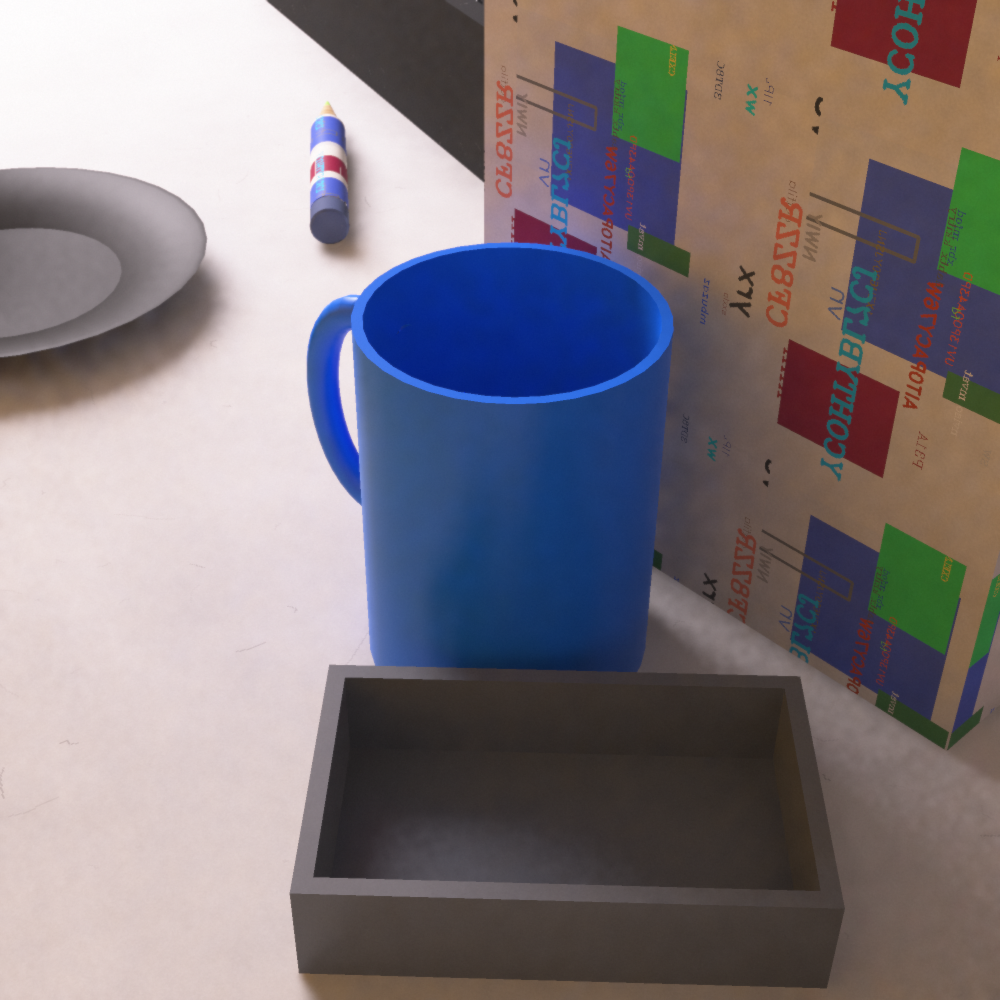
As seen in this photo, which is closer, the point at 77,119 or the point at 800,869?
the point at 800,869

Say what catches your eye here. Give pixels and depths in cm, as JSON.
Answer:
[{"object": "tray", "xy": [566, 818], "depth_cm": 39.6}, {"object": "marker", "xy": [328, 178], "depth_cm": 67.9}]

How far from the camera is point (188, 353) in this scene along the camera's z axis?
589mm

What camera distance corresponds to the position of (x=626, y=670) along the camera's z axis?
43.6 centimetres

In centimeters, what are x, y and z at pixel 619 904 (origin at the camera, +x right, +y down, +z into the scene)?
(2.7, 9.2, 34.2)

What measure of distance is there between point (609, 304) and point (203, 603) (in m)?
0.158

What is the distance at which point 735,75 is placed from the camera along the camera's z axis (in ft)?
1.240

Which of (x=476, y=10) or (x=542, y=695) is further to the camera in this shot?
(x=476, y=10)

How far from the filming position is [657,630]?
0.461 meters

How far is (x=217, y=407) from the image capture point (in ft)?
1.832

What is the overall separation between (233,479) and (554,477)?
18.2 centimetres

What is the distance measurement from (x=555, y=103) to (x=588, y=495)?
0.402 ft

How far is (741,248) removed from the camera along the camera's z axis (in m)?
0.400

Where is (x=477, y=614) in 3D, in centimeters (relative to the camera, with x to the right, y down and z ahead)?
(-0.6, 3.0, 40.0)

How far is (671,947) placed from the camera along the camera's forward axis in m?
0.351

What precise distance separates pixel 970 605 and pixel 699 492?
9.2 centimetres

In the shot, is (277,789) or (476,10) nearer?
(277,789)

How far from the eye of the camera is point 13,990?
356mm
